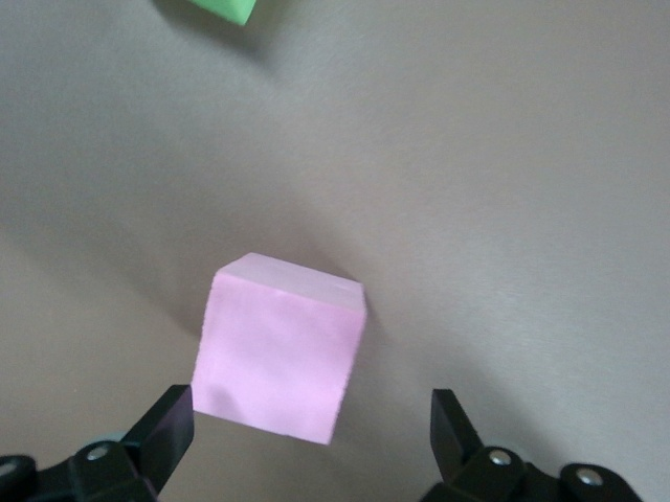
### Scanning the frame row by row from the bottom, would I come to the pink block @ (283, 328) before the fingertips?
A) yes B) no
B

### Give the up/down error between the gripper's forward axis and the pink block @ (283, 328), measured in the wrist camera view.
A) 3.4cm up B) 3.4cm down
A

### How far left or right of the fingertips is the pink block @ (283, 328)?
1.1cm to the left.

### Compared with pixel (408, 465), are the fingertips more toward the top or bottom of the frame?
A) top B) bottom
A

